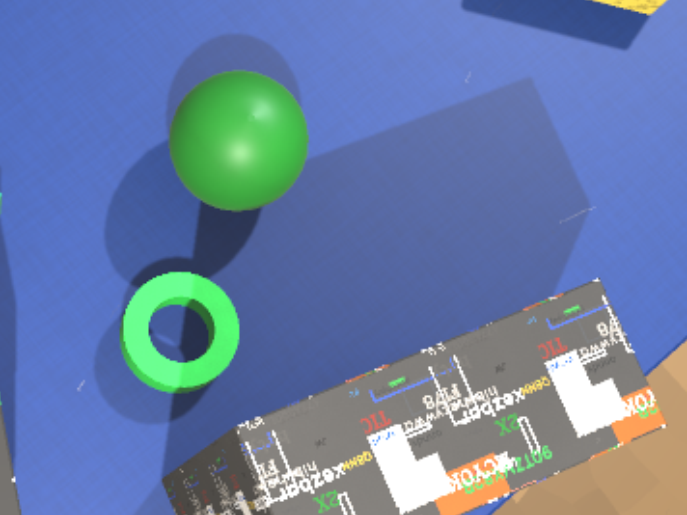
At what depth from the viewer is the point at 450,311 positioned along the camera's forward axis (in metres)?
0.739

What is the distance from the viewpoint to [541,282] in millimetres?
754

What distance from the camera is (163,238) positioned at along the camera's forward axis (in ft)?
2.335

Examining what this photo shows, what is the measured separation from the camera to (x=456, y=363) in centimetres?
51.5

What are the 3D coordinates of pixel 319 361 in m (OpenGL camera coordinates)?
(-0.012, -0.051, -0.716)

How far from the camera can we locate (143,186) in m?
0.715

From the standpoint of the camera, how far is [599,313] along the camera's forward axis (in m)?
0.533

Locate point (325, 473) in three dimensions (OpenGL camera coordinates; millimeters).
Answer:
(-6, -74, -494)

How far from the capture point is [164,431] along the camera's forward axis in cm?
68.9

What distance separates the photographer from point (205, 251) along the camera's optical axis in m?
0.715

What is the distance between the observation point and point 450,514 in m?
0.502
